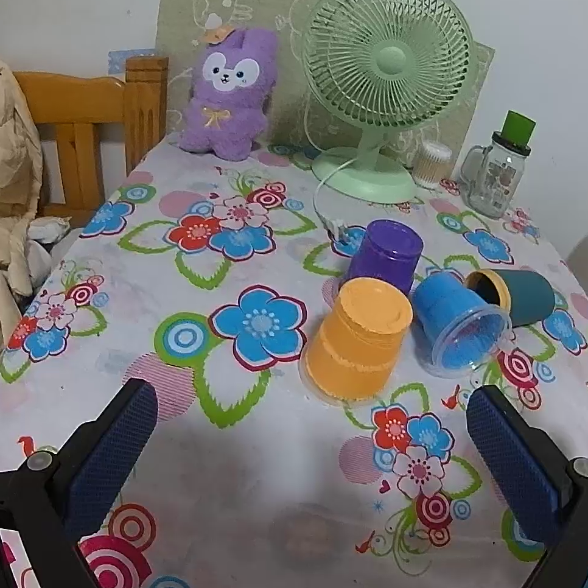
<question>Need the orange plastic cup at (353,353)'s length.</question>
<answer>Approximately 9.3 centimeters.</answer>
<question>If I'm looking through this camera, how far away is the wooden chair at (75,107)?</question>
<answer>Approximately 54.2 centimeters.</answer>
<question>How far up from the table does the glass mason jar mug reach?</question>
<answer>Approximately 13.2 centimeters.</answer>
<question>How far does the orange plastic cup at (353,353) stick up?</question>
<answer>Approximately 8.0 centimeters.</answer>
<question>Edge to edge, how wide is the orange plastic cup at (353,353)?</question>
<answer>Approximately 5.7 centimeters.</answer>
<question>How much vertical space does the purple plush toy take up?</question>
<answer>Approximately 19.1 centimeters.</answer>
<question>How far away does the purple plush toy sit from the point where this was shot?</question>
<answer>Approximately 50.6 centimeters.</answer>
